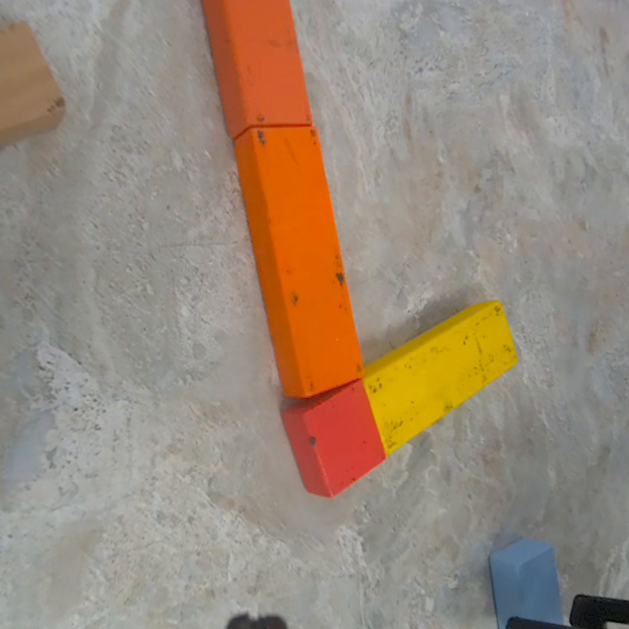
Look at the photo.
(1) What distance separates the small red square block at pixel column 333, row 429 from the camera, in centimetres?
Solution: 20
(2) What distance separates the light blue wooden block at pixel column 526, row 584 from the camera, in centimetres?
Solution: 25
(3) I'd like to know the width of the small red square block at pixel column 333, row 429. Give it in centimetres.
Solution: 3
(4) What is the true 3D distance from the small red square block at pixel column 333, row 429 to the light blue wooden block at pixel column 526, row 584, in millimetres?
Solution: 128
